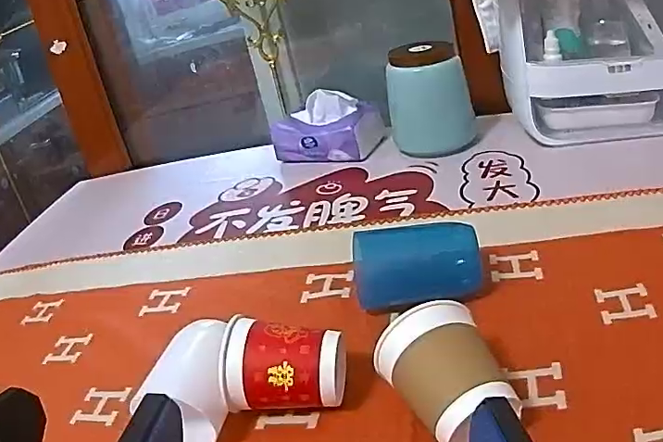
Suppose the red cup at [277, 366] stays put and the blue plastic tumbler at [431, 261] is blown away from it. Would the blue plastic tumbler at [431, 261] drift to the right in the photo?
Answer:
Yes.
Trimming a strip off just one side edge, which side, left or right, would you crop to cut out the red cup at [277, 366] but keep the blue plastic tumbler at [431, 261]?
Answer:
Left.
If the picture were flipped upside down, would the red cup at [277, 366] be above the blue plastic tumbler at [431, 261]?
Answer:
Yes.
